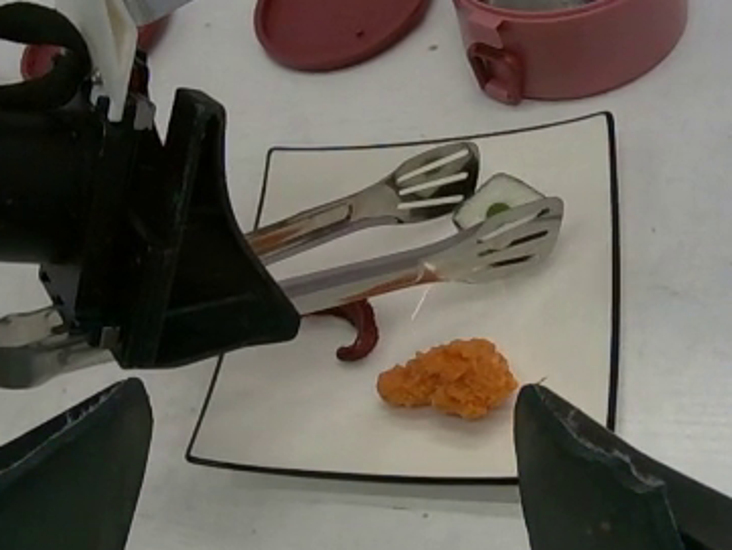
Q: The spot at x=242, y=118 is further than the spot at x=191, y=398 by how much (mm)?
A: 123 millimetres
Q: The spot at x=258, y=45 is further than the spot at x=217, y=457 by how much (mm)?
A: 217 millimetres
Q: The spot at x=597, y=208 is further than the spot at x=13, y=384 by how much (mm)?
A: 122 millimetres
